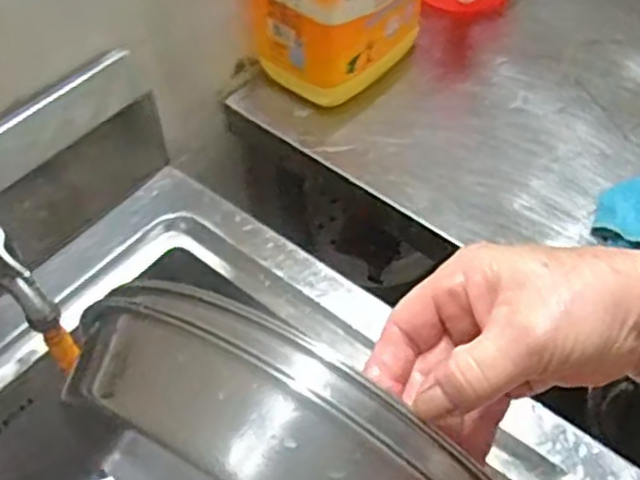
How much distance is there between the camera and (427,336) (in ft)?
1.06

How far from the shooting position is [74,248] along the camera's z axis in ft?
2.64

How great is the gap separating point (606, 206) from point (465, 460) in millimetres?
517

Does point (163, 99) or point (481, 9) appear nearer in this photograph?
point (163, 99)

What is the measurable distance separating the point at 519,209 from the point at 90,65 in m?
0.47

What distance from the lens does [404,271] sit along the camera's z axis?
1043 millimetres

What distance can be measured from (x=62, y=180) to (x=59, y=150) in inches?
1.59

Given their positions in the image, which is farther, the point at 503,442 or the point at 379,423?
the point at 503,442

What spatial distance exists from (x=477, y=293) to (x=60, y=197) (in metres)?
0.56

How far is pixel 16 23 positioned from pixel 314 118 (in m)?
0.35

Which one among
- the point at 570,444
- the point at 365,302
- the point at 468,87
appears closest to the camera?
the point at 570,444

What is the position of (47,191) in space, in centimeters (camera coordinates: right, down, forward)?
(-27.0, -4.9, 74.0)

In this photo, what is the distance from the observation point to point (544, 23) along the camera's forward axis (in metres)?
0.97

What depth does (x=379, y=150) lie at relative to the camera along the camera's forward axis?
0.85 meters

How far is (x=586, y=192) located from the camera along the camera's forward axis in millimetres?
791

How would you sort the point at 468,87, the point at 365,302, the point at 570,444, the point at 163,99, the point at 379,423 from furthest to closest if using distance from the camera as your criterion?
the point at 468,87
the point at 163,99
the point at 365,302
the point at 570,444
the point at 379,423

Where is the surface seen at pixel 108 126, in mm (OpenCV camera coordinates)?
(-219, -118, 768)

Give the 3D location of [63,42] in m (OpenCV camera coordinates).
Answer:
(-0.242, -0.187, 0.701)

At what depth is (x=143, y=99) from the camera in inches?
30.61

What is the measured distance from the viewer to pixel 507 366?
11.36 inches

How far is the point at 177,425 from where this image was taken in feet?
1.10

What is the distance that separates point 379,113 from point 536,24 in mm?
272

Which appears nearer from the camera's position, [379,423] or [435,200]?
[379,423]
